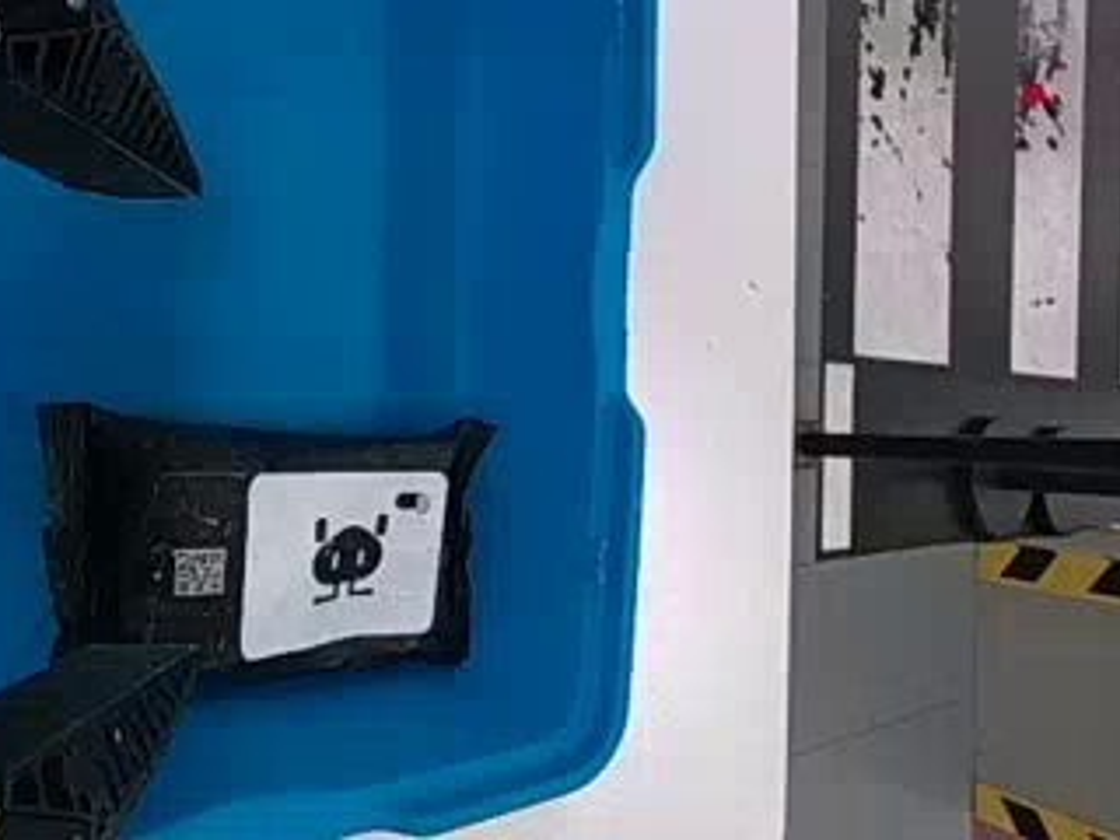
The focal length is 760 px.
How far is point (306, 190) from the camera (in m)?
0.266
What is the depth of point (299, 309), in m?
0.265
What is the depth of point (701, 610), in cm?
37.0
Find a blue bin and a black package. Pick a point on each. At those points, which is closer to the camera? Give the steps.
Blue bin: pixel (379, 292), depth: about 28.0 cm
Black package: pixel (264, 547), depth: about 23.1 cm
Comparison: 23.1 < 28.0
Answer: black package
